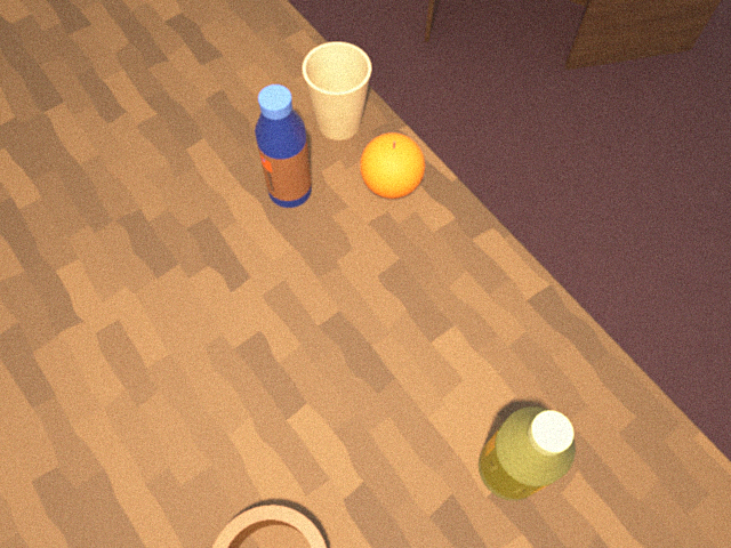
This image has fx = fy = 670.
1. Need depth of the bottle at [527, 453] from the camera. Answer in a sentence.
The range from the camera to the bottle at [527, 453] is 0.506 m.
2. Which is farther out, pixel [377, 365] or the cup at [337, 77]? Answer in a sentence.
Of pixel [377, 365] and the cup at [337, 77], the one with the larger depth is the cup at [337, 77].
3. How far off is pixel [302, 35] from whoever took this picture? Answer in a sentence.
The range from the camera to pixel [302, 35] is 0.855 m.
4. What depth does the camera see pixel [610, 147] at? Answer in a sentence.
Pixel [610, 147] is at a depth of 1.878 m.
5. Pixel [705, 283] is less than 2 m from camera, true?
yes
6. What's farther from the viewpoint: pixel [464, 125] or pixel [302, 516]? Answer in a sentence.
Between pixel [464, 125] and pixel [302, 516], the more distant from the lens is pixel [464, 125].
7. How far off is the cup at [337, 77] from the bottle at [527, 453]? Answer in a sentence.
distance from the bottle at [527, 453] to the cup at [337, 77] is roughly 0.471 m
8. Any idea how far pixel [377, 365] is from pixel [705, 283]? Answer in a sentence.
The real-world distance between pixel [377, 365] and pixel [705, 283] is approximately 1.339 m.
